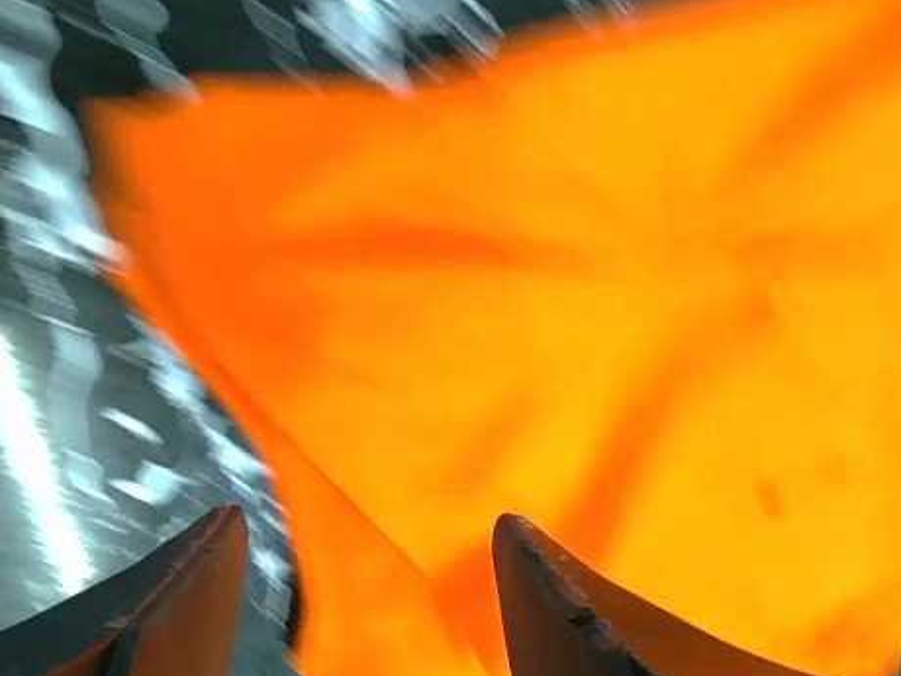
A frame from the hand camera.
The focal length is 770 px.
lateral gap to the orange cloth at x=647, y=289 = Right by 0.095 meters.
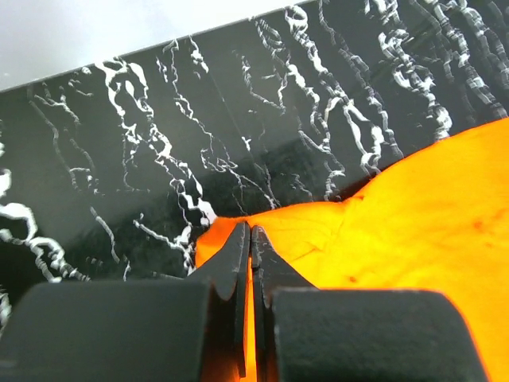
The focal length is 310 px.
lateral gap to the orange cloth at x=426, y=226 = Right by 0.197 meters.
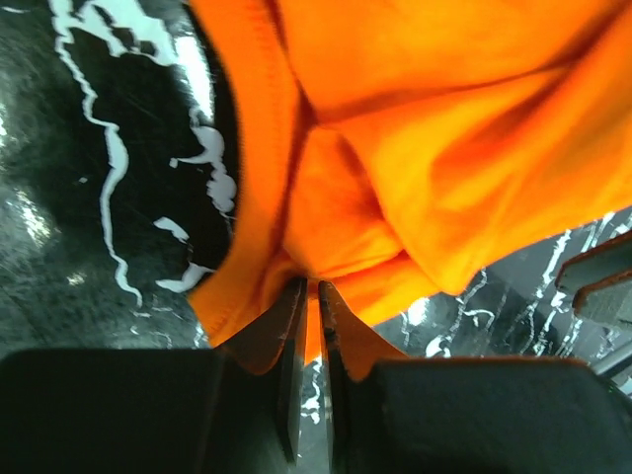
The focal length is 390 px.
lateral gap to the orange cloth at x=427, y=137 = Right by 0.037 meters.
